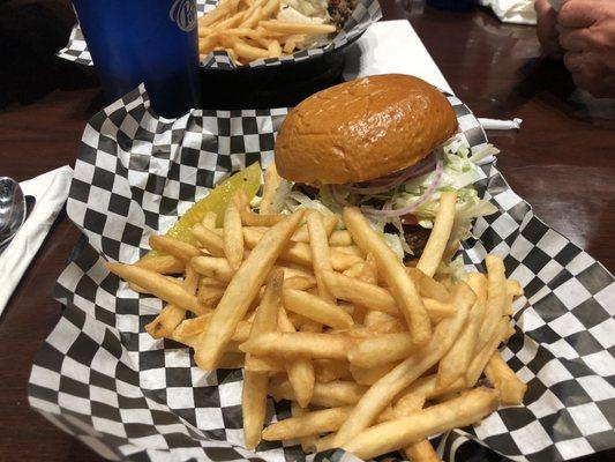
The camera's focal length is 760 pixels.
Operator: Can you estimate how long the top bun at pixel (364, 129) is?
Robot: 3.8 inches.
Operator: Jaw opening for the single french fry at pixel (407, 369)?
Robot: 0.4 inches.
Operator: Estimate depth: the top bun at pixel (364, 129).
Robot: 15.8 inches.
